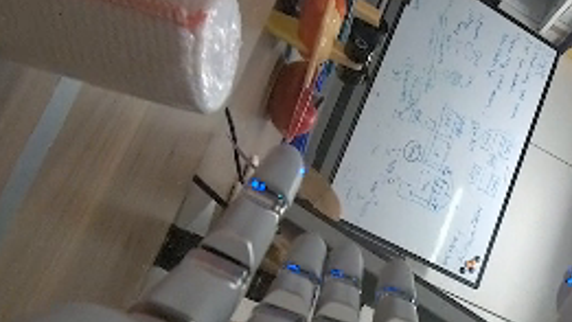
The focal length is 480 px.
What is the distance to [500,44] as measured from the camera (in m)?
1.943

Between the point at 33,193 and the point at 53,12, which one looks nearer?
the point at 53,12

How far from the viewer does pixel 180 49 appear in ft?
0.605

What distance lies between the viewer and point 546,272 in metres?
2.021

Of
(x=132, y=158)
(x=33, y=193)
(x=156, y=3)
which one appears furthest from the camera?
(x=132, y=158)

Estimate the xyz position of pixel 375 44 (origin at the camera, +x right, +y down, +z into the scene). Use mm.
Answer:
(148, -168, 801)

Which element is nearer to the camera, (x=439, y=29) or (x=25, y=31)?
(x=25, y=31)

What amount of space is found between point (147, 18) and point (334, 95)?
172.9 centimetres

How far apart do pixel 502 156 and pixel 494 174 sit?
7.8cm

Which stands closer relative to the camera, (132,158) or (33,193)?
(33,193)

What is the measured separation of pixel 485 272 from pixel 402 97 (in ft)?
2.699

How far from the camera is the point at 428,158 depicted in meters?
1.925

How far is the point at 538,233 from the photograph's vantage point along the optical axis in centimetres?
203.6

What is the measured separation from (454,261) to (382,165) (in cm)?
48.0

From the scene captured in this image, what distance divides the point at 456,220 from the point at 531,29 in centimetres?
79.6

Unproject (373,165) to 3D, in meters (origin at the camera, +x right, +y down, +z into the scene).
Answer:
(0.348, 0.012, 1.927)

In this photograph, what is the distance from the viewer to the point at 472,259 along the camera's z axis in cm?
190.4

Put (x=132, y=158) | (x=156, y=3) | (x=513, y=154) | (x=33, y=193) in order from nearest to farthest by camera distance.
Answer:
1. (x=156, y=3)
2. (x=33, y=193)
3. (x=132, y=158)
4. (x=513, y=154)

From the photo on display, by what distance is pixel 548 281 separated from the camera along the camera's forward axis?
2.016 meters

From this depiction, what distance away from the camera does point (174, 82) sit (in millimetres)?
191

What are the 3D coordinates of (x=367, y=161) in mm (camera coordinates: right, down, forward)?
(323, -3, 1928)

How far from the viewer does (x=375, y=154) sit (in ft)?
6.330

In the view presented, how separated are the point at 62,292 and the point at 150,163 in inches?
4.17
